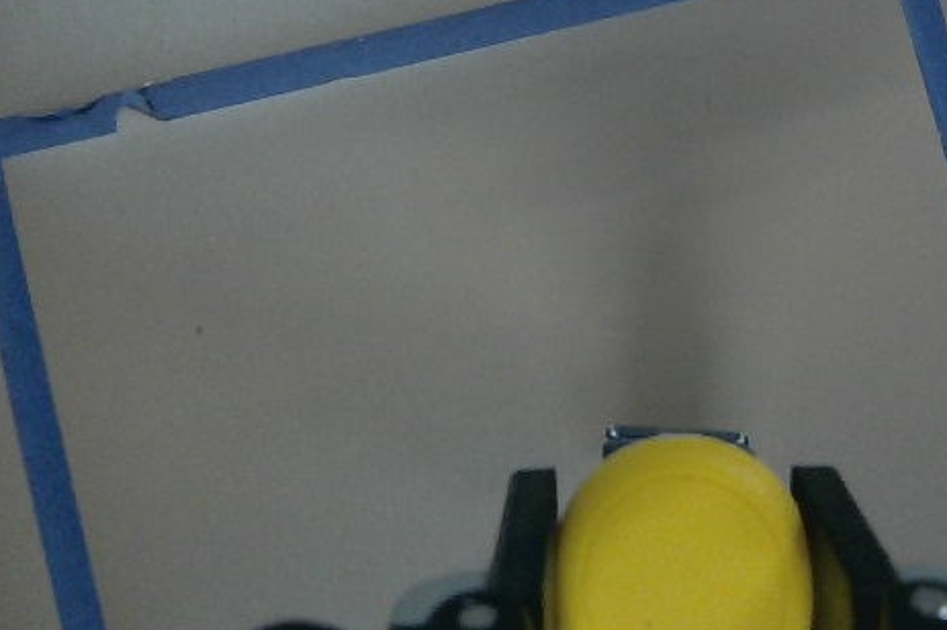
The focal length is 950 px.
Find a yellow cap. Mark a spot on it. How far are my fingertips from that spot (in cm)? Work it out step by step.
Where the fingertips would meet: pixel (675, 535), depth ≈ 16.0 cm
Yellow cap: pixel (684, 575), depth ≈ 14.2 cm
Forward = object depth - fingertip depth = 14.2 - 16.0 = -1.8 cm
Right of the fingertips ≈ 0.0 cm
Down from the fingertips ≈ -0.1 cm
Total distance = √(forward² + right² + down²) = √((-1.8)² + 0.0² + (-0.1)²) = 1.8 cm
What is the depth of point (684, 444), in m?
0.15
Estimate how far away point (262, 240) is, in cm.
23.5
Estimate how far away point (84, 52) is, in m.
0.24
